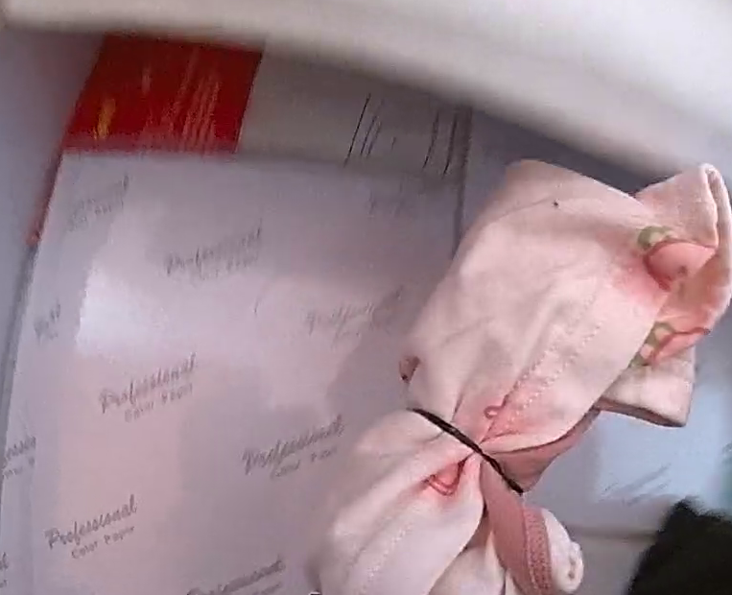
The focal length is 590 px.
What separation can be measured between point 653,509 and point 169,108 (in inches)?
10.48

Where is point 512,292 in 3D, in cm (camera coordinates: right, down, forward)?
(2.6, -0.1, 10.5)

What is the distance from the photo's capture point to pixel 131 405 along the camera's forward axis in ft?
0.64

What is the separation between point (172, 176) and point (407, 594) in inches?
7.37

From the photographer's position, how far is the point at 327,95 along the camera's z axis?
244 millimetres

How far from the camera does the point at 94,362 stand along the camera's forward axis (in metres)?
0.20

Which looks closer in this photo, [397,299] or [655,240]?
[655,240]

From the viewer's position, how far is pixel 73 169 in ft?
0.70

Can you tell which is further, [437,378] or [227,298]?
[227,298]

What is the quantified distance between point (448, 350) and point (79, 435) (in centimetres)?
14.7

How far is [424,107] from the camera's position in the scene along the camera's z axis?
9.93 inches

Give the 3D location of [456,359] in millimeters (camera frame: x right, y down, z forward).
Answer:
(16, 11, 104)

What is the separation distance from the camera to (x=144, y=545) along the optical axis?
18.2 cm

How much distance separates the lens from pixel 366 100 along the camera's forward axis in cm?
24.7

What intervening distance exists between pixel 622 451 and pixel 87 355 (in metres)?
0.21

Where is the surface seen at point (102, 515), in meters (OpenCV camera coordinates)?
(-0.094, 0.071, 0.181)

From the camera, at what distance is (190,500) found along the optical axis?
0.622 ft

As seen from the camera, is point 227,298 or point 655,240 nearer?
point 655,240

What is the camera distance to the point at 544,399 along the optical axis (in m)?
0.10

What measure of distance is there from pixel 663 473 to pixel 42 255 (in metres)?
0.27
